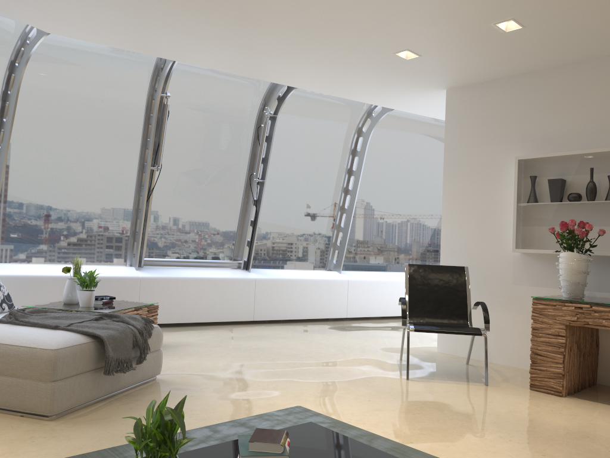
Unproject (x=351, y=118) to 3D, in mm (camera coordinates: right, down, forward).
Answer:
(684, -1616, 7725)

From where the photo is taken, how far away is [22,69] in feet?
17.9

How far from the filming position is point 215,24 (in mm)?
4426

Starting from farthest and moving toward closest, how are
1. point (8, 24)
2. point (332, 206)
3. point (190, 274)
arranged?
point (332, 206), point (190, 274), point (8, 24)

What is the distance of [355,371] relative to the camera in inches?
184

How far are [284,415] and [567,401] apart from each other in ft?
7.29

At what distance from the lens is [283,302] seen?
7412 millimetres

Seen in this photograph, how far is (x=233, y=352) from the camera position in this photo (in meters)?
5.23

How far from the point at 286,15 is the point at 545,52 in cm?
235

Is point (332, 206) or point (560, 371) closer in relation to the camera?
point (560, 371)

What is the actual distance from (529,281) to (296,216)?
12.0ft

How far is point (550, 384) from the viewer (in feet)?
13.6

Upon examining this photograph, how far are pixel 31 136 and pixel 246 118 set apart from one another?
2589 millimetres

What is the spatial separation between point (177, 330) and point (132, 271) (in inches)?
36.0

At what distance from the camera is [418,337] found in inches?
264

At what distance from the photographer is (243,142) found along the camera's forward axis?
7148 mm

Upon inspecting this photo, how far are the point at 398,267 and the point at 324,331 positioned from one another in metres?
2.70

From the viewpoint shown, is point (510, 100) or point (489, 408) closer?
point (489, 408)

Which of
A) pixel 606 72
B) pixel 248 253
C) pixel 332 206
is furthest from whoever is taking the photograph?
pixel 332 206

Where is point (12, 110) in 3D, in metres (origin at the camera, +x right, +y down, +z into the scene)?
(-3.08, -1.24, 5.56)

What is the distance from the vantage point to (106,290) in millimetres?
6219

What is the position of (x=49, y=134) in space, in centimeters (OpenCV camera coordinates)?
(-290, -107, 601)
